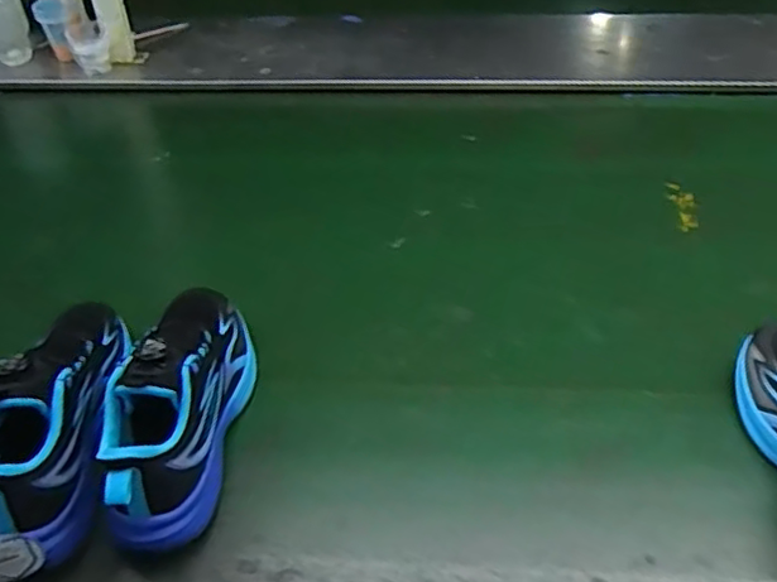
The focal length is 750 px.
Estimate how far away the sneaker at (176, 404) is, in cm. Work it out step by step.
Edge pixels: (212, 289), (129, 549)
True size across the line of sight: about 22.5 cm
Apparent size = sqrt((212 - 129)^2 + (549 - 289)^2) = 273 px
Depth = focal length * true size / apparent size = 750 * 22.5 / 273 = 61.8 cm
